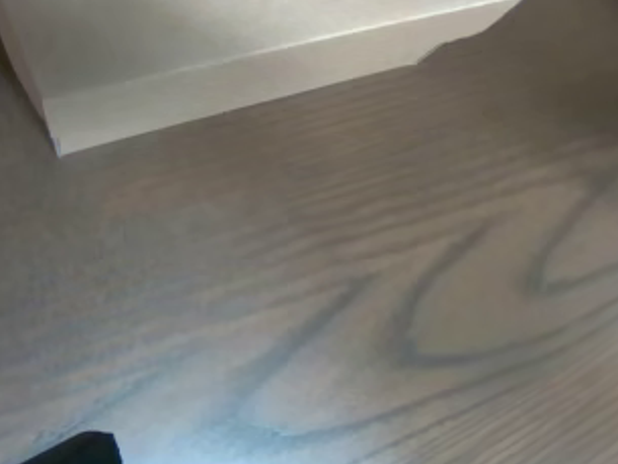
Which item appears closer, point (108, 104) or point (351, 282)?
point (108, 104)

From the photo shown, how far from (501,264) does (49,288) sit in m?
0.234

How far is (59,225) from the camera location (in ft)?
1.020

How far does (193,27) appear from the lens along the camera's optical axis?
233 millimetres

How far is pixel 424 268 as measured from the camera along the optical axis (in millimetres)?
360

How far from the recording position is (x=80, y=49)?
0.728 feet

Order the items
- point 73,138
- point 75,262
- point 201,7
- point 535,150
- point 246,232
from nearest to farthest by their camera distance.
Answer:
point 201,7 → point 73,138 → point 75,262 → point 246,232 → point 535,150

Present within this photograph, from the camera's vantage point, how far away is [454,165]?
1.226 ft

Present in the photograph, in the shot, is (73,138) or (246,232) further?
(246,232)

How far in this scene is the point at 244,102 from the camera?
0.329 m

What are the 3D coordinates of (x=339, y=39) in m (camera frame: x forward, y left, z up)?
(0.255, -0.013, 0.074)

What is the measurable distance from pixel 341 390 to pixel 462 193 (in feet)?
0.428

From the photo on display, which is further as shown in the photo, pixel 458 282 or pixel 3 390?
pixel 458 282

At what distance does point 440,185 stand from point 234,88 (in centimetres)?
13.9

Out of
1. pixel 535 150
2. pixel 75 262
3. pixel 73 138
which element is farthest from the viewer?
pixel 535 150

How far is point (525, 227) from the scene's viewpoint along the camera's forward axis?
383 mm

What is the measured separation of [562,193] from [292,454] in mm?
223

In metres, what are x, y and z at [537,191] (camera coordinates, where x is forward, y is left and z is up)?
(0.390, -0.141, 0.025)

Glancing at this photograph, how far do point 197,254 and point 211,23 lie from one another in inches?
4.90

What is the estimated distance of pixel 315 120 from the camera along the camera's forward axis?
352 millimetres

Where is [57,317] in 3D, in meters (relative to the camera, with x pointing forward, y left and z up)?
(0.306, 0.106, -0.037)

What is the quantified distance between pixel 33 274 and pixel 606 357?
32.1cm

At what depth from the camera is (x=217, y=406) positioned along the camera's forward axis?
1.054 feet
